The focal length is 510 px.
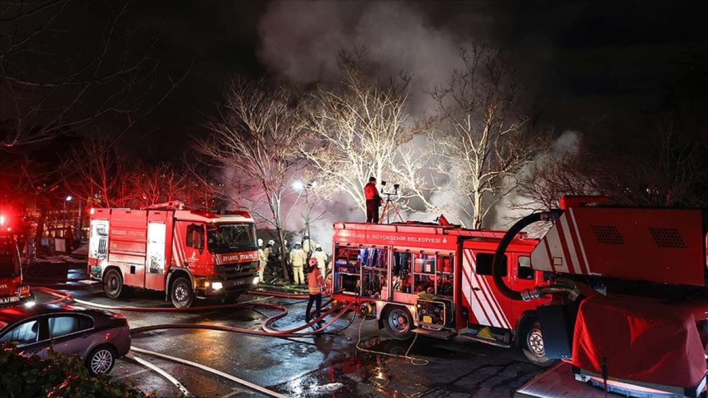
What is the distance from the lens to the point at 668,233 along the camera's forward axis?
3.90m

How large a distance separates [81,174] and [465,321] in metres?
25.8

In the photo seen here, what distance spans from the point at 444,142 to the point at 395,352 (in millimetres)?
10042

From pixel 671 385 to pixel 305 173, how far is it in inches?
752

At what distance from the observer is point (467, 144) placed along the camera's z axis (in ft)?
61.4

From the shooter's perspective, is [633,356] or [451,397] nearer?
[633,356]

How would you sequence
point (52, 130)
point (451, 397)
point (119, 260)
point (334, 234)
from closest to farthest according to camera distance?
1. point (52, 130)
2. point (451, 397)
3. point (334, 234)
4. point (119, 260)

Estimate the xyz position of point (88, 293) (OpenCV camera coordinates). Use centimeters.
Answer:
(-924, 331, 1788)

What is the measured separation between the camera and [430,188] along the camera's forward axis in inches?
777

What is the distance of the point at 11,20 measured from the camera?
4.53 metres

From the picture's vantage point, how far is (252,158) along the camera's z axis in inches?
816

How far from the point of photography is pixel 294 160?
22.1 metres

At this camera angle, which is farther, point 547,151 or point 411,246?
point 547,151

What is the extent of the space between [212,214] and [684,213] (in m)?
13.0

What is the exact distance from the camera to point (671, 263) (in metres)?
3.88

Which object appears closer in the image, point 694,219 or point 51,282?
point 694,219

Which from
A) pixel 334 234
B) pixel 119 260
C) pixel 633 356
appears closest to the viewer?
pixel 633 356

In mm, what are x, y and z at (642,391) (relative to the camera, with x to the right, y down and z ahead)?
(2102, 1403, 3740)

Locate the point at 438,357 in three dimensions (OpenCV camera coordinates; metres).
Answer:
(1.70, 3.21, 10.37)

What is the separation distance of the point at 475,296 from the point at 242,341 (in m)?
5.16

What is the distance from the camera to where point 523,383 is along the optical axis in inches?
345

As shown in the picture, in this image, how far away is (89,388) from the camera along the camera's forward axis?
12.8ft

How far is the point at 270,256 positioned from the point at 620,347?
2031 cm
